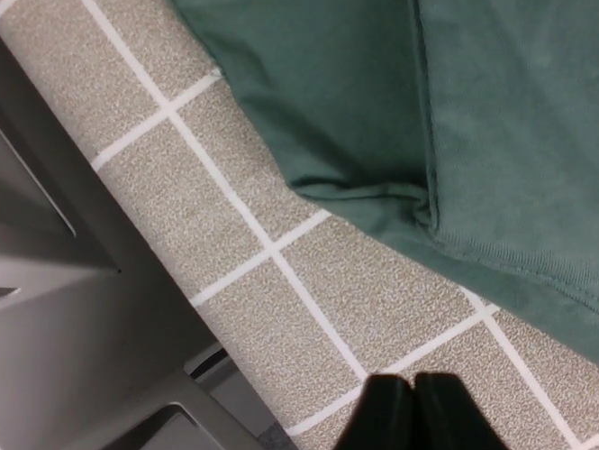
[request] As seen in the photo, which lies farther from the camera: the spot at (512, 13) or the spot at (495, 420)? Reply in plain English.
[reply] It would be the spot at (495, 420).
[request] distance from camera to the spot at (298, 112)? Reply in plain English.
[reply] The camera is 22.6cm from the spot at (298, 112).
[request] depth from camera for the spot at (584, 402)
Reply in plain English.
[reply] Approximately 23.4cm.
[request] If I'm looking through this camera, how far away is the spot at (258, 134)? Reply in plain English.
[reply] Somewhere near 23.6cm.
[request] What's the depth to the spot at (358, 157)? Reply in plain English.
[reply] 22.5cm from the camera.
